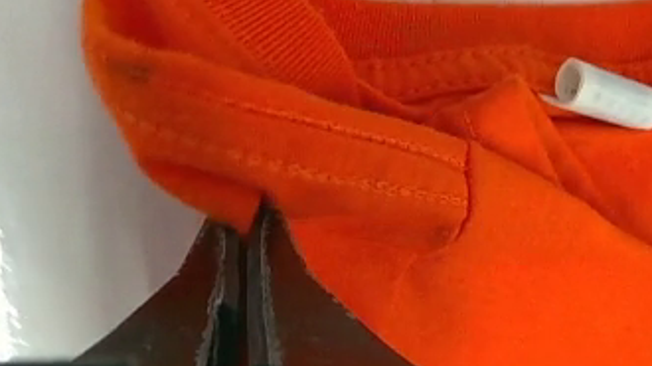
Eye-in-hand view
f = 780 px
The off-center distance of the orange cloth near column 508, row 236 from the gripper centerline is 5.8 cm right.
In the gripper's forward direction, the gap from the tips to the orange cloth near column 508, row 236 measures 1.0 cm.
